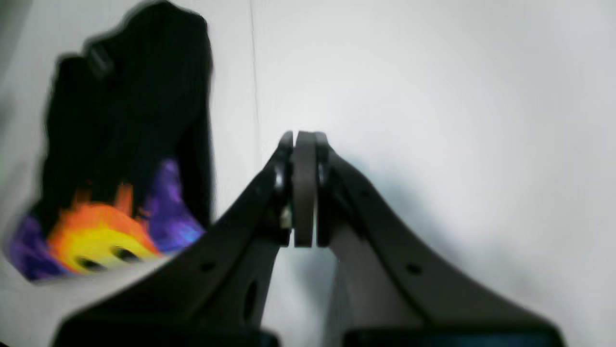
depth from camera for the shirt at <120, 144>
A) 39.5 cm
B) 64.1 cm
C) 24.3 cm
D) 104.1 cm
C
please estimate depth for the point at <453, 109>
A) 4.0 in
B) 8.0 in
B
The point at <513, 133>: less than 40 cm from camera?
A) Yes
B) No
A
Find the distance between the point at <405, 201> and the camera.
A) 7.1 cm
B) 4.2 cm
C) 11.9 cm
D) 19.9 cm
D
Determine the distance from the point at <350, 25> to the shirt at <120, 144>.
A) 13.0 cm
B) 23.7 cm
B
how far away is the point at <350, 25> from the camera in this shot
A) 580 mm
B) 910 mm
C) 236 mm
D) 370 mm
C
